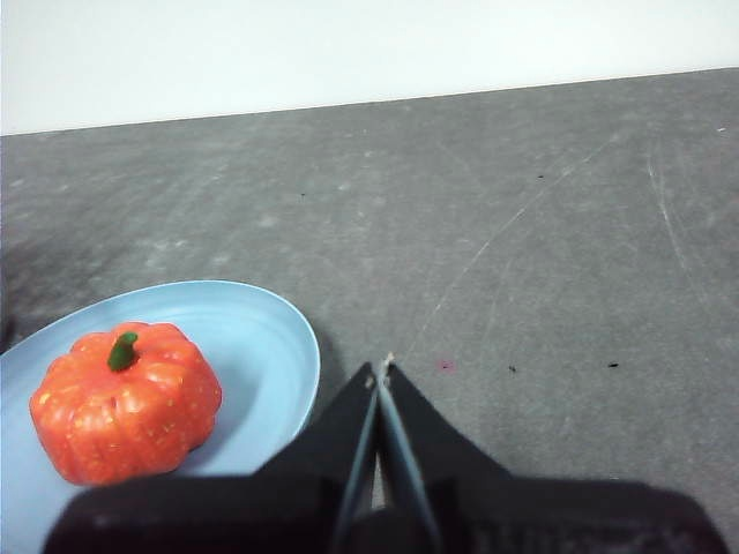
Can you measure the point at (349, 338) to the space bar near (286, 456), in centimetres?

no space bar in this image

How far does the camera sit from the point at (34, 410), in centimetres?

22.7 centimetres

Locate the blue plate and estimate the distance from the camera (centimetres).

(283, 347), 31.1 centimetres

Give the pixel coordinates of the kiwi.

not in frame

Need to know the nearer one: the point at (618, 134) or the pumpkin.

the pumpkin

